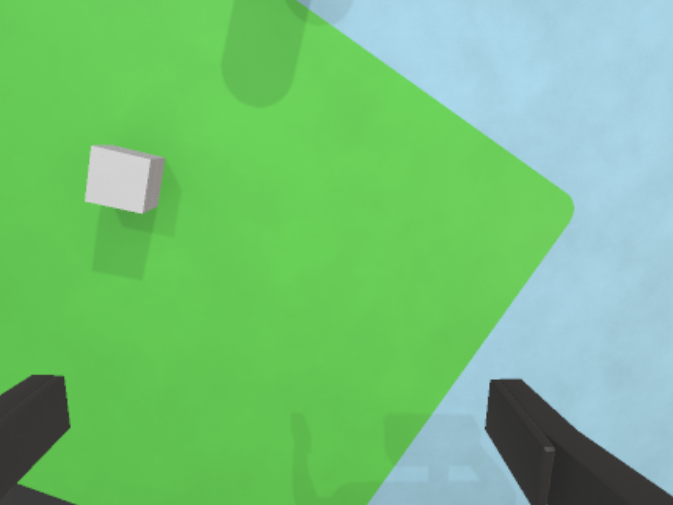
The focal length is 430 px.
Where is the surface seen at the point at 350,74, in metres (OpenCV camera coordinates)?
(0.010, -0.118, 0.290)

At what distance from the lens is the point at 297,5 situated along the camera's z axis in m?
0.276

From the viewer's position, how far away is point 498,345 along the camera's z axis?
35.5cm

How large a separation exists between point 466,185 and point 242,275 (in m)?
0.175

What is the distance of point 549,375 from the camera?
0.368 meters

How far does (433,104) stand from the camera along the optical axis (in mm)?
301

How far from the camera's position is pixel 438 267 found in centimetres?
33.1

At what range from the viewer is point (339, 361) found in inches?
13.39

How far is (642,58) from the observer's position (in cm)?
31.2

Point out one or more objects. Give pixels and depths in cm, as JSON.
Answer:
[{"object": "cube", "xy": [124, 179], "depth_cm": 25.8}]

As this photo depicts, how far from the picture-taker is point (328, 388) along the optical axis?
345 millimetres

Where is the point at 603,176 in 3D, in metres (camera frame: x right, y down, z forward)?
(0.201, -0.057, 0.330)
